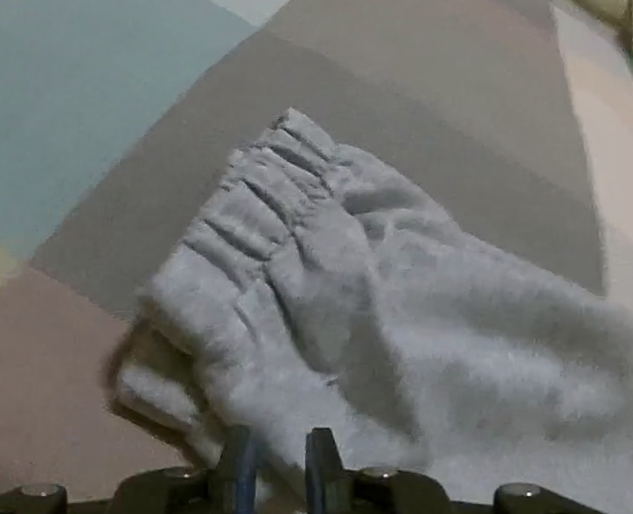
Input: Verify: the surface at x=467, y=460 has smaller depth from the camera than the surface at x=337, y=175.
Output: Yes.
Input: What's farther from the viewpoint: the surface at x=580, y=360 or the surface at x=210, y=419?
Output: The surface at x=580, y=360.
Input: What distance is the surface at x=162, y=441 from the camera at?
Output: Around 17.8 cm.
Input: I'd like to know the distance between the surface at x=162, y=441 and the surface at x=337, y=175.
Output: Around 11.5 cm.
